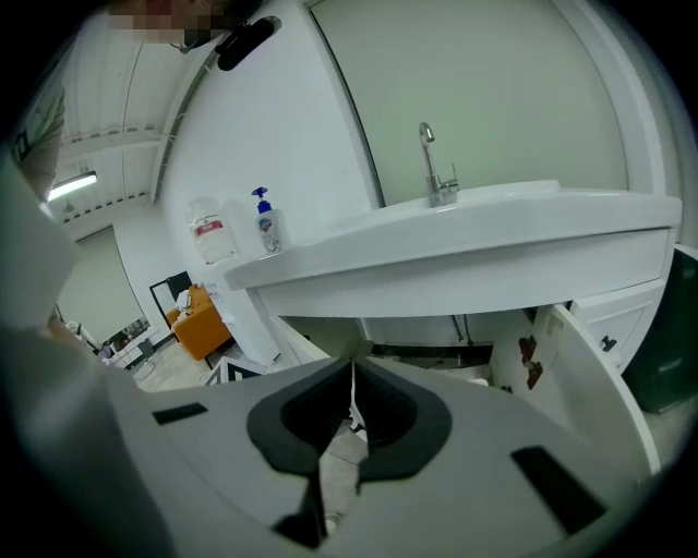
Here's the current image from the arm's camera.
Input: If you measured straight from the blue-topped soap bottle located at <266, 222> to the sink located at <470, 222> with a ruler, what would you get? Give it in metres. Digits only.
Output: 0.349
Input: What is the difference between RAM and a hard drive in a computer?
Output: RAM holds data temporarily while the computer is using it, whereas a hard drive keeps data even when the power is off.
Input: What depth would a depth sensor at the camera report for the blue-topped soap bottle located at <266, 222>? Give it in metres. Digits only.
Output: 0.315
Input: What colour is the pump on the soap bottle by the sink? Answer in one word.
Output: Blue
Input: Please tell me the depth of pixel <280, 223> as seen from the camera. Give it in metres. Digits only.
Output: 0.330
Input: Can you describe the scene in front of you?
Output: I'm facing a white vanity with a basin, a metal tap and a pump bottle on top, and the cabinet below is standing open. My gripper is at the bottom of the view. Off to the left, the room stretches back to an orange seat under a white ceiling with a bright light.
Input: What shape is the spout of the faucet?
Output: The spout is a tall, curved hook that bends over at the top.
